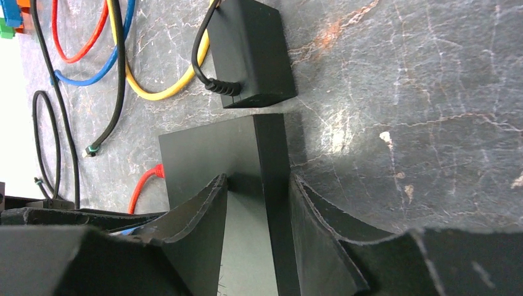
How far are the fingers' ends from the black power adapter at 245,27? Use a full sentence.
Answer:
The black power adapter at 245,27 is located 7.8cm from the end effector's fingertips.
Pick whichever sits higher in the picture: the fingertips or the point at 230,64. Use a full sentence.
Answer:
In the picture, the point at 230,64 appears higher than the fingertips.
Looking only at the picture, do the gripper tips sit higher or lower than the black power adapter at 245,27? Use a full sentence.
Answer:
The gripper tips are lower in the picture.
